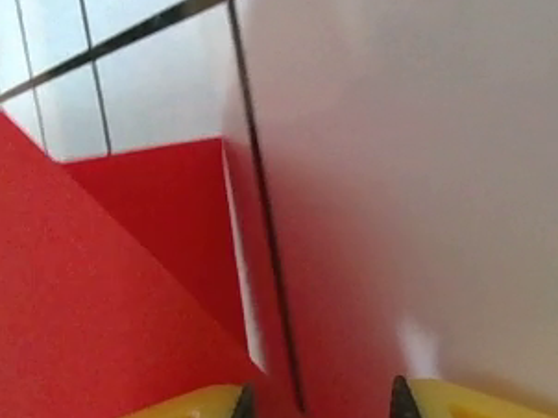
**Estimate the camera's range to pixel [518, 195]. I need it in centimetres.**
~8.1cm

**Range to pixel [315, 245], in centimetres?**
~12.4cm

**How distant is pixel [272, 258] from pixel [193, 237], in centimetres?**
~1.8cm

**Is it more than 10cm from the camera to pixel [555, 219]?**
No

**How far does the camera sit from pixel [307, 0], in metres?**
~0.109m

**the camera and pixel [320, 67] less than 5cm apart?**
No

